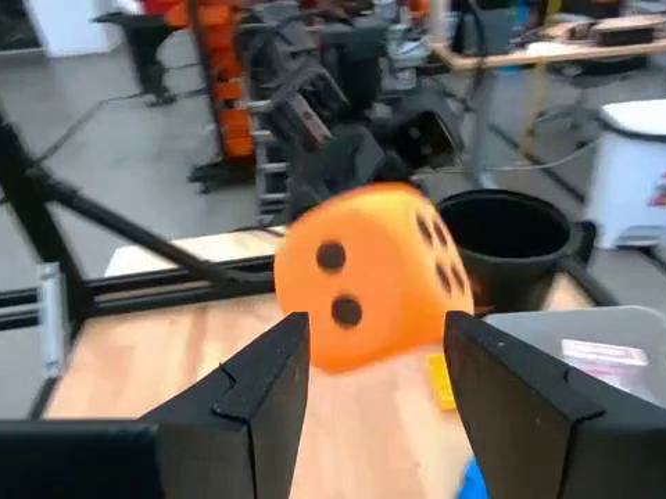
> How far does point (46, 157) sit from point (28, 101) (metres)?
1.49
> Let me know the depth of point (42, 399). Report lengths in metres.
0.54
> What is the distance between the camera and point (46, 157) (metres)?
3.22
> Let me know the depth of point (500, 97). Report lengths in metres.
3.83
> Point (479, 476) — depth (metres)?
0.40
